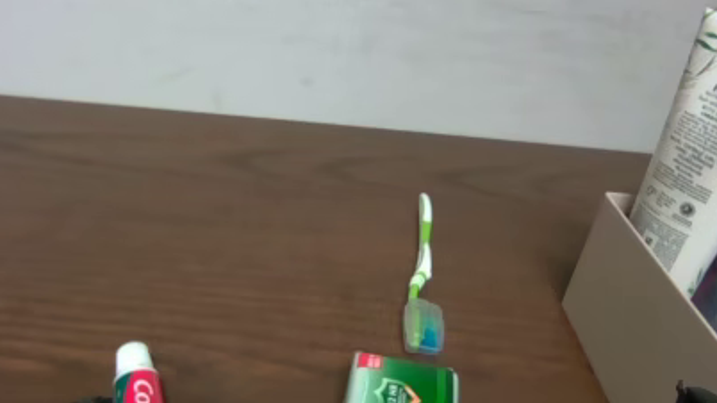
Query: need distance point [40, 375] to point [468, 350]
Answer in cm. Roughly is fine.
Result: 24 cm
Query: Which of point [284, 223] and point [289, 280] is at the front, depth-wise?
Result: point [289, 280]
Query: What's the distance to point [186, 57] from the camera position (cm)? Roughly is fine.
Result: 58 cm
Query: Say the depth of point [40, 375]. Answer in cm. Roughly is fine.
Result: 30 cm
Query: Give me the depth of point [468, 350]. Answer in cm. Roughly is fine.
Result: 35 cm
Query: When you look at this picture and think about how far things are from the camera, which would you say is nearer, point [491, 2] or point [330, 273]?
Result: point [330, 273]
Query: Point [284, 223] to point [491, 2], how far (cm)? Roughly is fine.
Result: 30 cm
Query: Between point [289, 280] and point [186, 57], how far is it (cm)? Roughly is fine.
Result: 30 cm
